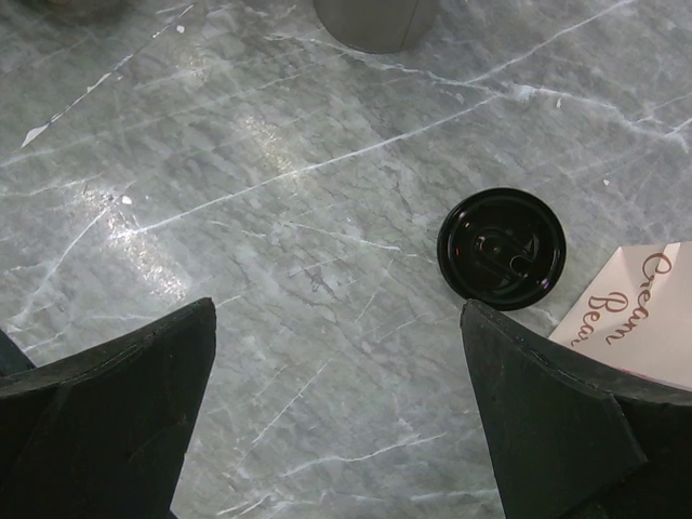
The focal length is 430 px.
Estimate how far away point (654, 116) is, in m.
0.359
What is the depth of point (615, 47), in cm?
35.9
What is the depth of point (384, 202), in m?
0.341
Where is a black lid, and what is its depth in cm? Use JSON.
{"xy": [501, 240], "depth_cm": 32.5}
